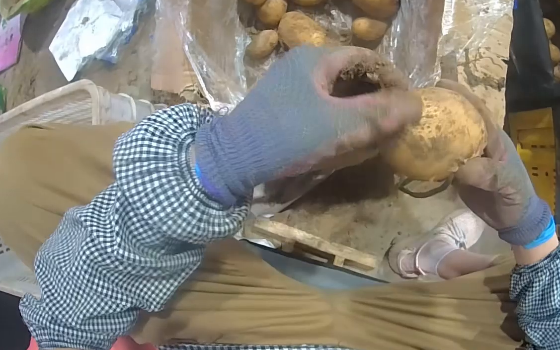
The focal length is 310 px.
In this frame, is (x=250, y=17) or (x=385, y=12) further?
(x=250, y=17)

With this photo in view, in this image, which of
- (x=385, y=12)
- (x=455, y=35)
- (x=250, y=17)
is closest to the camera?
(x=455, y=35)

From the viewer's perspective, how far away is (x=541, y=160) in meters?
0.499

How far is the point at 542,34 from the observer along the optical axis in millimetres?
353

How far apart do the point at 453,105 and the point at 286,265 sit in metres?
0.381

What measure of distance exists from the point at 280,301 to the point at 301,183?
0.342 metres

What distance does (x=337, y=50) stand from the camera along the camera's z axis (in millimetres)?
179

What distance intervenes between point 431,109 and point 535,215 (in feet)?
0.521

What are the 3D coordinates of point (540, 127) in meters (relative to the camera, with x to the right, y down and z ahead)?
(0.545, -0.107, 0.473)

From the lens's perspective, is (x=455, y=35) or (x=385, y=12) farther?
(x=385, y=12)

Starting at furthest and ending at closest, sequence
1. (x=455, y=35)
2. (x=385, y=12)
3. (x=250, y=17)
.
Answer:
(x=250, y=17) > (x=385, y=12) > (x=455, y=35)

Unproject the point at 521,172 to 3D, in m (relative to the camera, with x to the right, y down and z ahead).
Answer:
(0.195, -0.003, 0.194)

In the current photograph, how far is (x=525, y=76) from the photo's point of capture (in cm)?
41.9

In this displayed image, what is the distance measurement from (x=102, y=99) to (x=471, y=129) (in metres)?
0.467

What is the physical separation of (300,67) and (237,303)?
0.850ft

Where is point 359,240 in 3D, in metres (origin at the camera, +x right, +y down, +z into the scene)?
(0.174, 0.147, 0.659)

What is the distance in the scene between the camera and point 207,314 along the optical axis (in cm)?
29.7

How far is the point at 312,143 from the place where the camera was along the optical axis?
15.8cm

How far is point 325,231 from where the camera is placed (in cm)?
66.3

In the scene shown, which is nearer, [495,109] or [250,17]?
[495,109]

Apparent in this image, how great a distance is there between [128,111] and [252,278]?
337mm

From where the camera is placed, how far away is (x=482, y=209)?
24.6 cm

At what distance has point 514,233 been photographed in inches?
8.72
